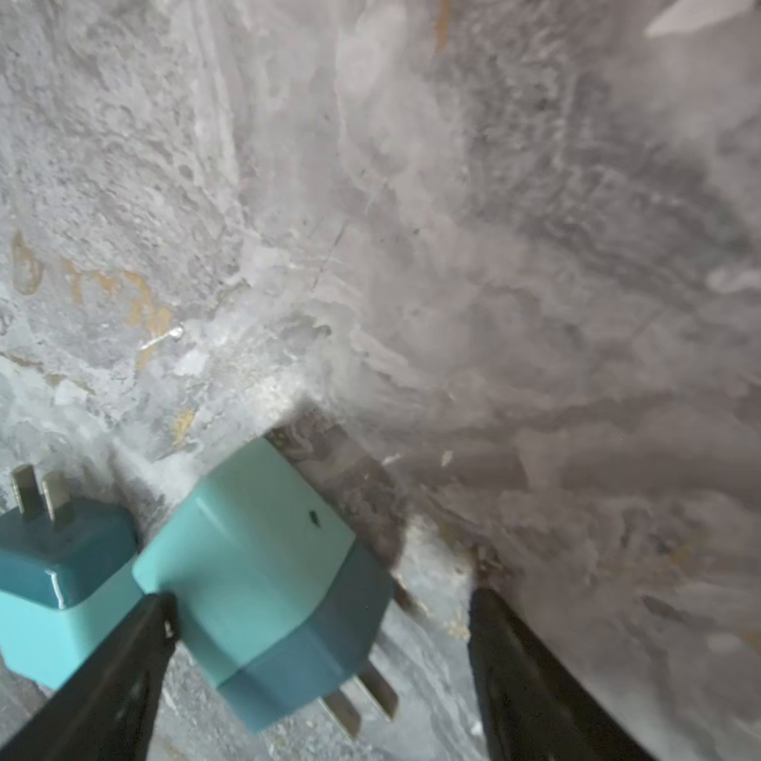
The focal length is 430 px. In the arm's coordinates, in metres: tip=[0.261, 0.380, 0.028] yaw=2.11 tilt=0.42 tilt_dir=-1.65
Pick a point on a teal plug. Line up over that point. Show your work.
Teal plug: pixel (259, 546)
Going straight down, the gripper lands at: (330, 619)
Gap right in the image ≈ -0.010 m
Gap up in the image ≈ 0.021 m
Image right, in the arm's axes = (cos(yaw), sin(yaw)) = (cos(2.11), sin(2.11)) = (-0.513, 0.858)
Image up, in the arm's axes = (-sin(yaw), cos(yaw)) = (-0.858, -0.513)
Move = gap right × image right + gap up × image up = -0.010 × (-0.513, 0.858) + 0.021 × (-0.858, -0.513) = (-0.013, -0.019) m
New position = tip + move = (0.261, 0.380) + (-0.013, -0.019) = (0.248, 0.361) m
Length of the move = √((-0.013)² + (-0.019)²) = 0.023 m
Lined up to begin with (within 0.02 m)? 0.023 ≥ 0.02, so no
